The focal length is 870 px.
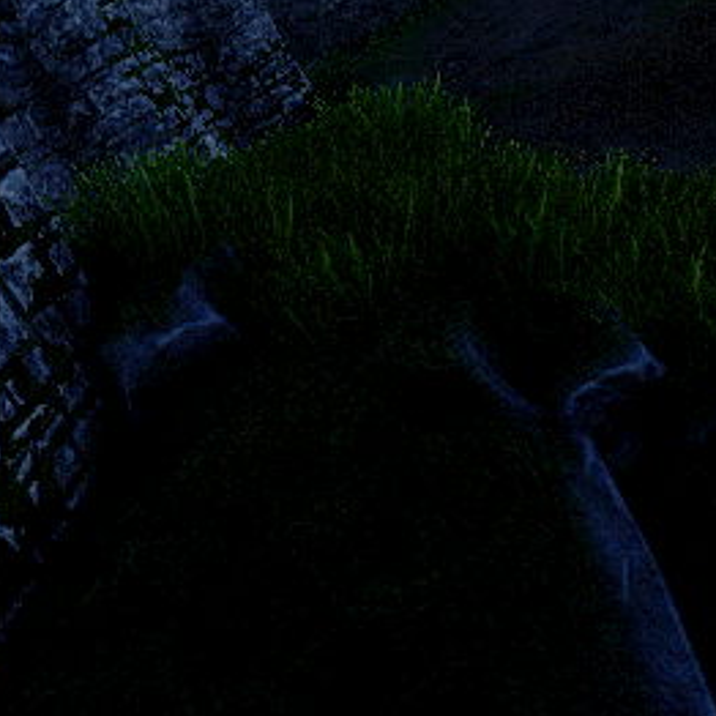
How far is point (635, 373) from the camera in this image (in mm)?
5523

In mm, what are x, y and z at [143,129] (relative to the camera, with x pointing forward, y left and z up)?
(13952, 3507, 3601)

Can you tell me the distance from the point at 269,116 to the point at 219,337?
18.4m

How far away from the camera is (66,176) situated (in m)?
13.1

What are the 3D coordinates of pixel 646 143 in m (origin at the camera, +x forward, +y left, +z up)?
(12.85, -3.75, 2.82)

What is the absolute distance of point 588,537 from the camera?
433cm

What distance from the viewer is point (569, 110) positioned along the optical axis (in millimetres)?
14636

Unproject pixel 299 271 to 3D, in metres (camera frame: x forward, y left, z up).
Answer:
(6.35, 0.46, 0.59)

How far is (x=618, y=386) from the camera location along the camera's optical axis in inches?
219

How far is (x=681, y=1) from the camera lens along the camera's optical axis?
1623 centimetres

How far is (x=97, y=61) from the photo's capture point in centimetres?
1363

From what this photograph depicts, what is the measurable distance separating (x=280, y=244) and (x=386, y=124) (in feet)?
11.7

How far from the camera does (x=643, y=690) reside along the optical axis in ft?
12.2

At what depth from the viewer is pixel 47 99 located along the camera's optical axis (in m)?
13.4
